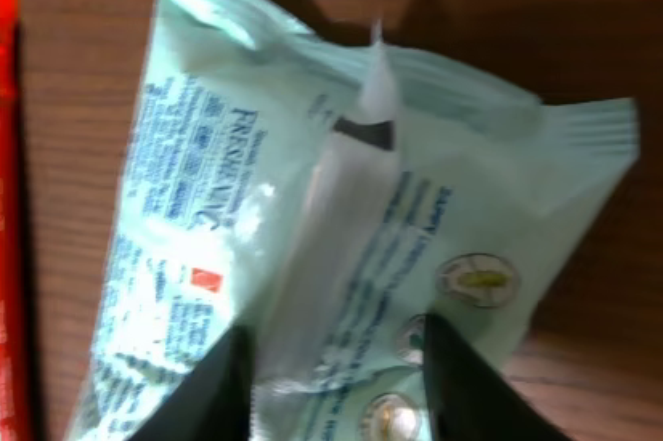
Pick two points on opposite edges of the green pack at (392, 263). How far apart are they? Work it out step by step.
Real size ≈ 7.7 cm
Edges: (118, 211), (543, 292)
Apparent size = √((543 - 118)² + (292 - 211)²) = 433 px
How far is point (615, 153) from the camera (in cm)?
8.8
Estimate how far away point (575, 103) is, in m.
0.090
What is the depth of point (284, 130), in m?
0.082
